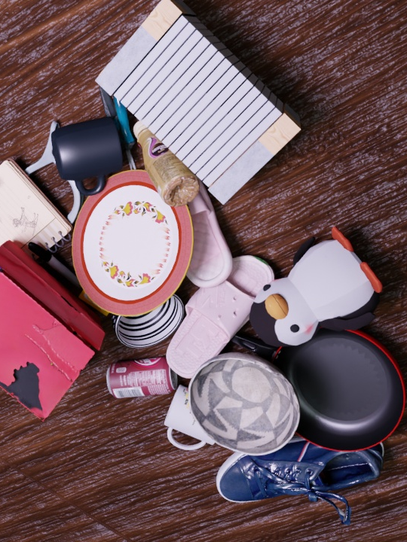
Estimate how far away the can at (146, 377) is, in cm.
120.3
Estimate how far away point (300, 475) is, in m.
1.105
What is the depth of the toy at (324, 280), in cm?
104.5
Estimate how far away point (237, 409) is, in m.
1.069
